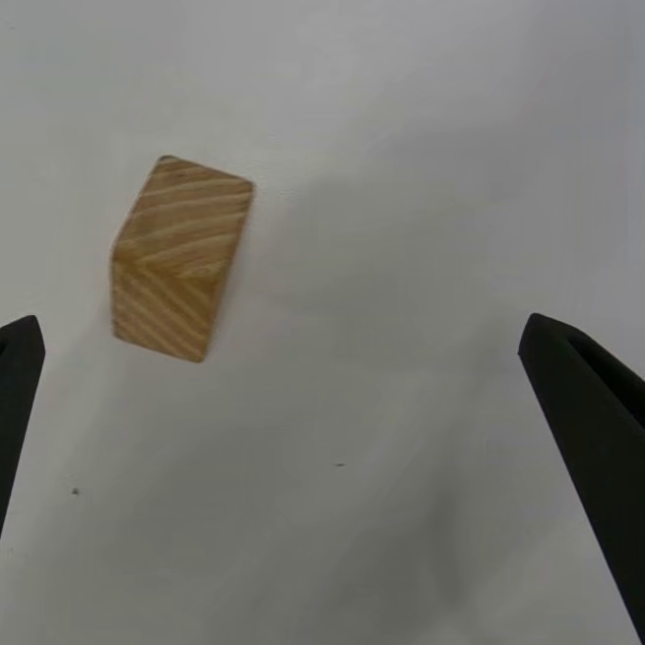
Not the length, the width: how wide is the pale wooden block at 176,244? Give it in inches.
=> 1.0 inches
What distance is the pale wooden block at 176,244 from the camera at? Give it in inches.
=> 5.6 inches
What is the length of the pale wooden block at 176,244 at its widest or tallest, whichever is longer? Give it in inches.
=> 1.9 inches
